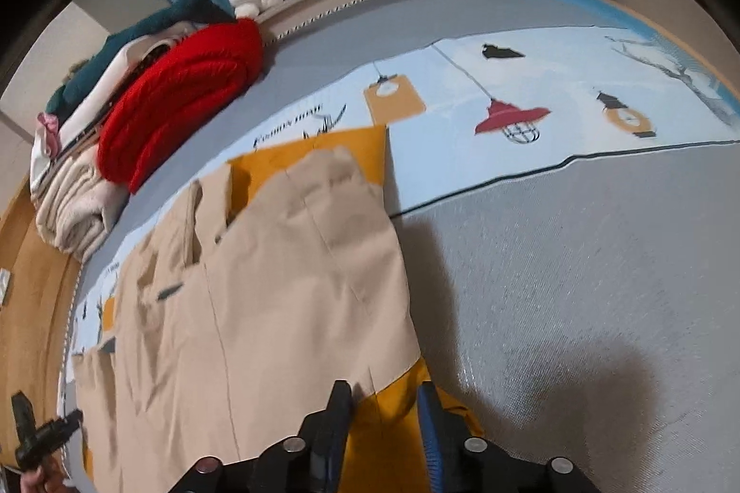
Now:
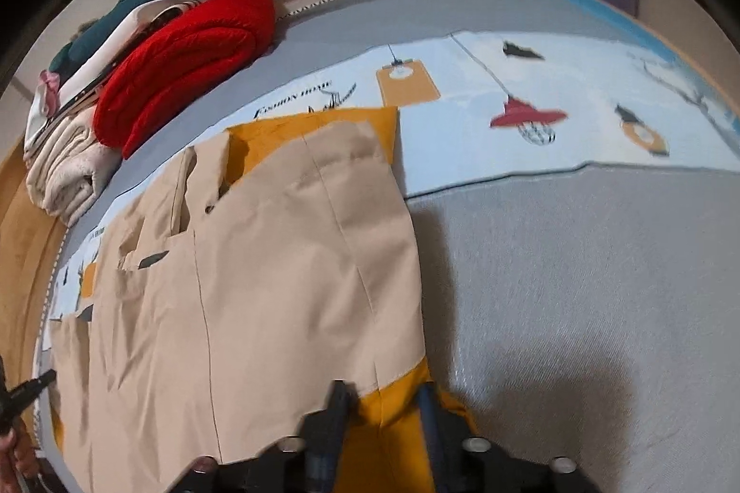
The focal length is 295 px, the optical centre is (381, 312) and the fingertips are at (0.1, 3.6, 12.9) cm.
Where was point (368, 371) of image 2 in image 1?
[364, 376]
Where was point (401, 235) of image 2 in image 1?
[387, 249]
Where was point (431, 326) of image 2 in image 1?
[426, 330]
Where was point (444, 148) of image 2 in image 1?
[433, 161]
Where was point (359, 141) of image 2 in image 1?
[337, 167]
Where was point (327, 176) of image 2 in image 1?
[311, 204]
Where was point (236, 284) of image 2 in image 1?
[246, 309]
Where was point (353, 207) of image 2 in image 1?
[338, 229]
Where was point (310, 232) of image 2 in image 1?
[304, 255]
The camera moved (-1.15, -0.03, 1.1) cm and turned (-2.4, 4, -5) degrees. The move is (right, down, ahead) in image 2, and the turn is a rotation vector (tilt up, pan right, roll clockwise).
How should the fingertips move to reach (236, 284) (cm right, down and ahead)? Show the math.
In image 1: (246, 309)
Lens distortion: too large to triangulate
Depth by eye ≈ 15.4 cm
Right of the camera ≈ -8.3 cm
Down from the camera ≈ -1.6 cm
Offset = (right, down, depth) - fingertips = (-8.3, -1.6, 15.4) - (0.1, 3.6, 12.9) = (-8.4, -5.2, 2.5) cm
Between the fingers? no
